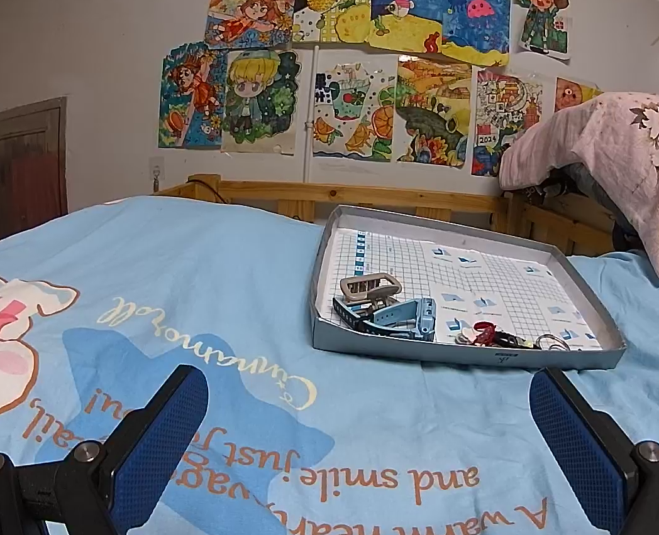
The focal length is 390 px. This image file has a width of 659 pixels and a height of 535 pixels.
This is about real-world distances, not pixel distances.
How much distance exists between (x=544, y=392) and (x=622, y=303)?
0.48m

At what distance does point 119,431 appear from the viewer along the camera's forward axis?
2.94 inches

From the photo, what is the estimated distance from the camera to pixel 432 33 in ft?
3.60

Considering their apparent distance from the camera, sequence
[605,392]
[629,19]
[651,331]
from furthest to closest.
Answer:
[629,19], [651,331], [605,392]

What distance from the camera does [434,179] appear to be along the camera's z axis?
4.126 ft

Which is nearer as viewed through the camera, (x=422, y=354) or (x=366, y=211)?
(x=422, y=354)

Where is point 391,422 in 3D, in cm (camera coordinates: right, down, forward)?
(4.5, 11.8, 27.6)

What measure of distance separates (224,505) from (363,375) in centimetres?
18.2

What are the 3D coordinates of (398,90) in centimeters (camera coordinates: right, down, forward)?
(21.9, -58.5, 116.6)

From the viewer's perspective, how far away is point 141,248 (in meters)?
0.39

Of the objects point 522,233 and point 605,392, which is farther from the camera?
point 522,233

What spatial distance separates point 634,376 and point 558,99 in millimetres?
1224

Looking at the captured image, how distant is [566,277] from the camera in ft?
1.62

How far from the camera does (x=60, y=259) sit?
0.35 metres

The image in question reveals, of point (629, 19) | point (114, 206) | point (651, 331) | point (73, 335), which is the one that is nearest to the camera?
point (73, 335)

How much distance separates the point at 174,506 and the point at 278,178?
119.5 centimetres

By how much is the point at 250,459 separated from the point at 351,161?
114.0cm

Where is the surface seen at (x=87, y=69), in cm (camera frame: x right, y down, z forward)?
(-97.9, -76.0, 115.7)

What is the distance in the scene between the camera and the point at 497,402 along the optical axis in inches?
11.76

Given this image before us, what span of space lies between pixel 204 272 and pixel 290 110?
0.98 metres

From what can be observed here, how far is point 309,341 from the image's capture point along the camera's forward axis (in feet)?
1.18

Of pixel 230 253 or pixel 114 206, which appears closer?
pixel 230 253

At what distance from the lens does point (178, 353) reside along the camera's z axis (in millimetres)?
283
